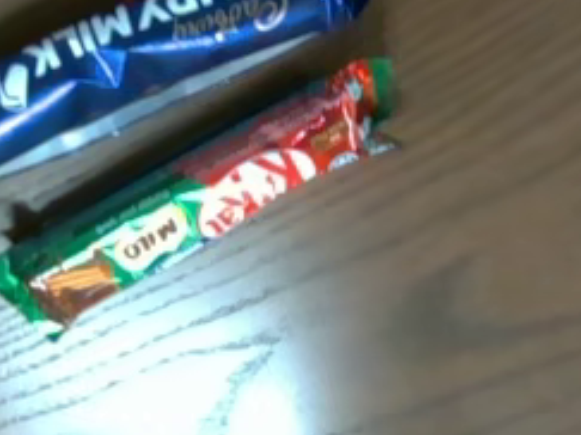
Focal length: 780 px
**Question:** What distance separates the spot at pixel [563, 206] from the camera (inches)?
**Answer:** From the lens, the spot at pixel [563, 206] is about 10.9 in away.

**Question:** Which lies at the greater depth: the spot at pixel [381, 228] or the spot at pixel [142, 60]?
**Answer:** Measured from the camera, the farther of the spot at pixel [381, 228] and the spot at pixel [142, 60] is the spot at pixel [381, 228].

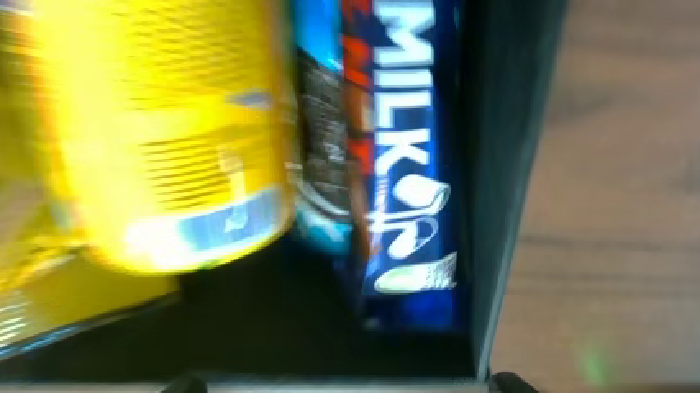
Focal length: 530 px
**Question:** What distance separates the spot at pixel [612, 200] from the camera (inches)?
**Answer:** From the lens, the spot at pixel [612, 200] is about 7.8 in away.

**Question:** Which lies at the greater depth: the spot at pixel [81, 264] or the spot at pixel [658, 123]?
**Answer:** Measured from the camera, the farther of the spot at pixel [81, 264] and the spot at pixel [658, 123] is the spot at pixel [658, 123].

